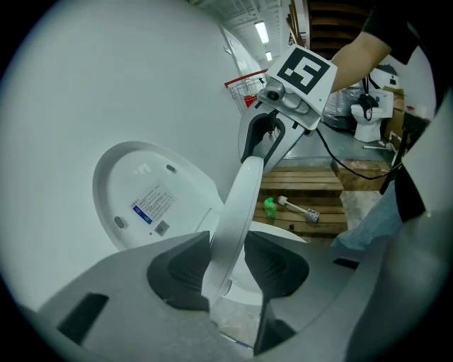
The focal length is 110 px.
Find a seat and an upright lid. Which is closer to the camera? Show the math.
Seat: at (236, 205), depth ≈ 9.6 cm
Upright lid: at (153, 194), depth ≈ 34.0 cm
Compare the depths: 9.6 < 34.0
Closer to the camera: seat
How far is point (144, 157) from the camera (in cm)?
33.3
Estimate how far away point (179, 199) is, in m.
0.418
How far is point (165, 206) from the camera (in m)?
0.368
